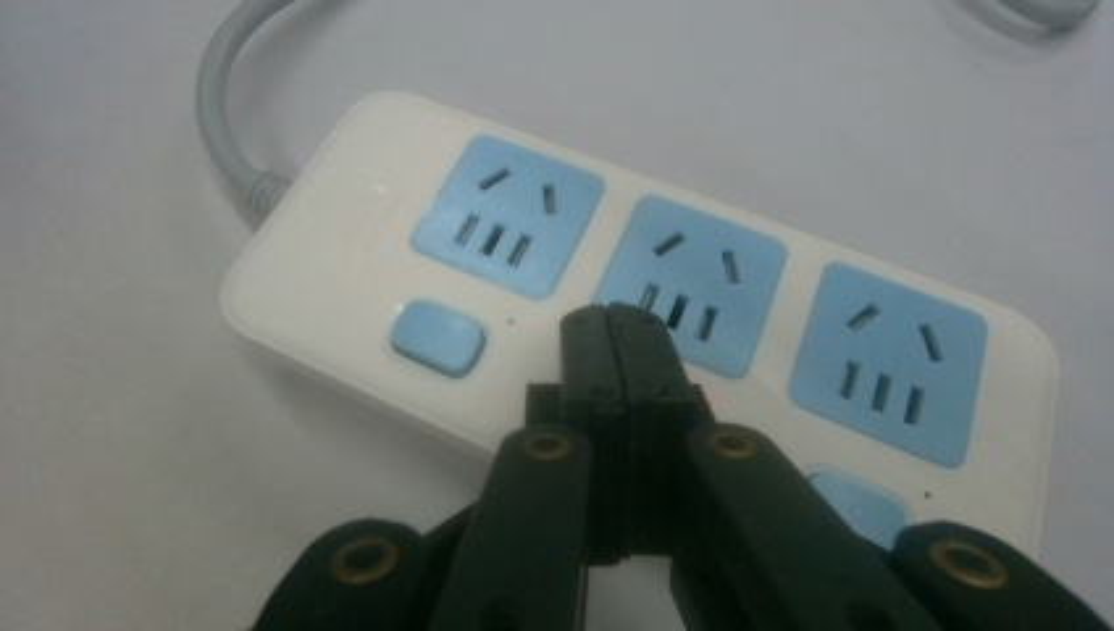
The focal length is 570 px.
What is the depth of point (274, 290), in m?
0.122
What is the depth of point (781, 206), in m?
0.163
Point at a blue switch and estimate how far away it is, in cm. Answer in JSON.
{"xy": [440, 337], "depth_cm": 11.5}
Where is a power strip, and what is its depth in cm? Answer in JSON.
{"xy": [450, 230], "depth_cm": 12.6}
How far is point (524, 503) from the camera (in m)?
0.061
